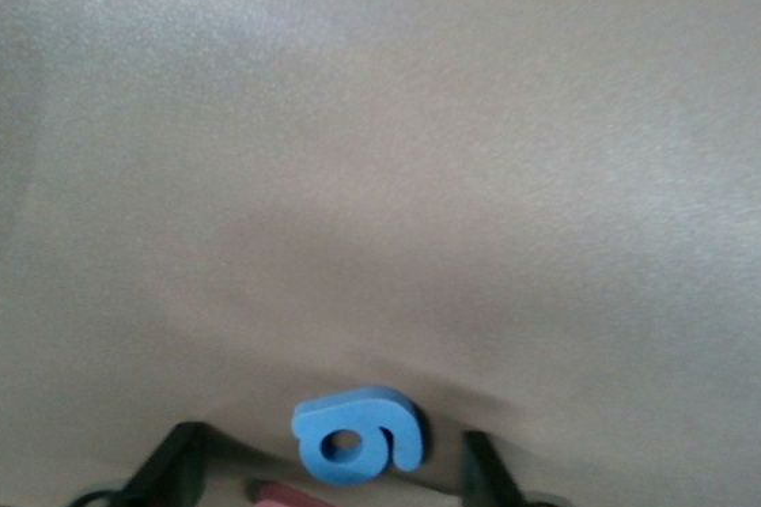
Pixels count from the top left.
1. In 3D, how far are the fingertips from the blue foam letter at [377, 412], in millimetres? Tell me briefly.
Measured at the fingertips, my distance to the blue foam letter at [377, 412] is 38 millimetres.
